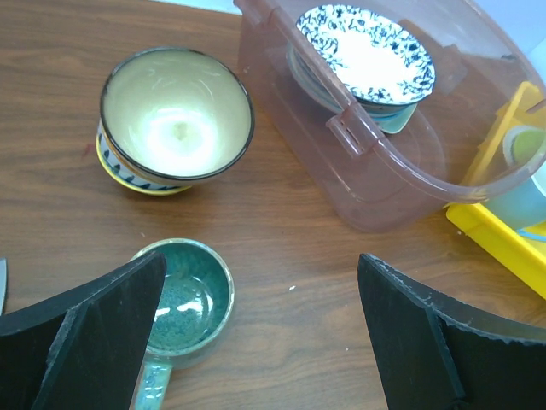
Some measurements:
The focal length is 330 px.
Is the tan bowl at (177, 124) lost if only the right half of the frame is kept?
[a] yes [b] no
Answer: [a]
Turning the picture 90 degrees clockwise into portrait, which half would hold the plastic bin at (384, 181), the top or bottom?
[a] top [b] bottom
Answer: [b]
